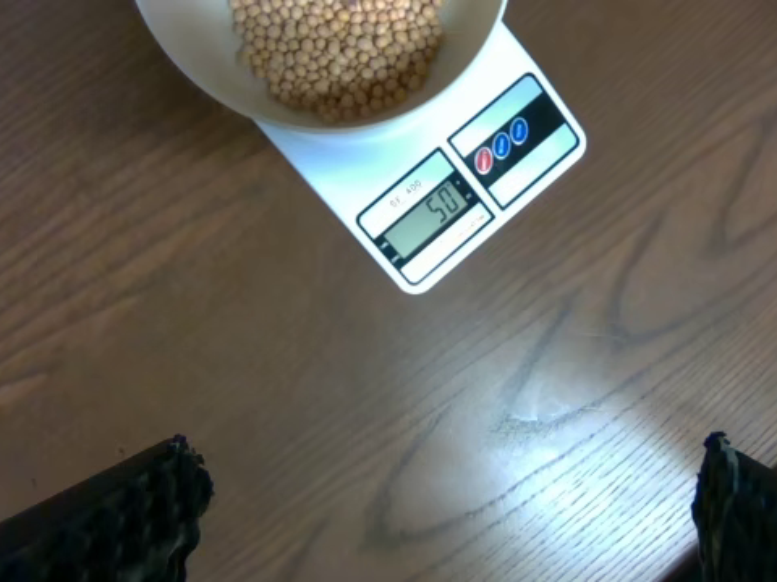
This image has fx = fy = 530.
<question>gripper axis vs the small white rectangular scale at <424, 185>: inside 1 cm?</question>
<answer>No</answer>
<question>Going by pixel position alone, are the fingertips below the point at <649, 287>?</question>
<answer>Yes</answer>
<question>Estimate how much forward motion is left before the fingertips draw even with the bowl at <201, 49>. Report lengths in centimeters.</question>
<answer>20.3 cm</answer>
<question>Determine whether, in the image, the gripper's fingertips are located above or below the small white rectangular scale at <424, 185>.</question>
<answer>Below</answer>
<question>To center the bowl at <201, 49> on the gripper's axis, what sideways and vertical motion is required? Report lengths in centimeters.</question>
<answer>Left by 12.1 cm, up by 6.6 cm</answer>
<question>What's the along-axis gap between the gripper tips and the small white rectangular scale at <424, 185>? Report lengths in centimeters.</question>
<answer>24.2 cm</answer>
